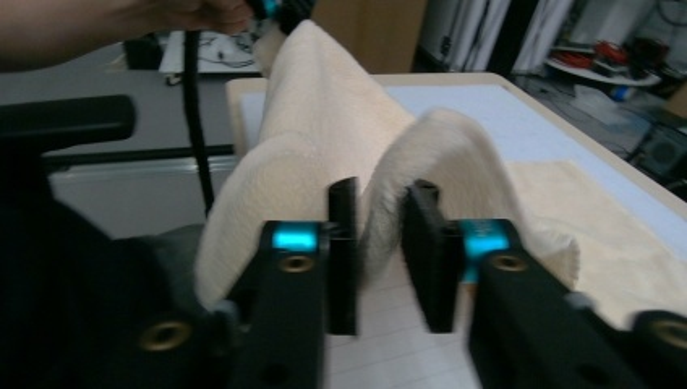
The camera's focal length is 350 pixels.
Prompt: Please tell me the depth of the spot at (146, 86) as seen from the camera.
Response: Around 1.84 meters

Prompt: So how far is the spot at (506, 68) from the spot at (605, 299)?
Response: Around 1.35 meters

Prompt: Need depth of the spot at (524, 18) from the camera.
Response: Around 1.42 meters

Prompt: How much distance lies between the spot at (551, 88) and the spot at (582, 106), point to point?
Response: Around 0.27 meters

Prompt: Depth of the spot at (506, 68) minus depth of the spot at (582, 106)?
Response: Around -0.81 meters

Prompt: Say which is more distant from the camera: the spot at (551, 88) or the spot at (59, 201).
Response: The spot at (551, 88)

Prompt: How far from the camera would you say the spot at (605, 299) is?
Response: Around 0.32 meters

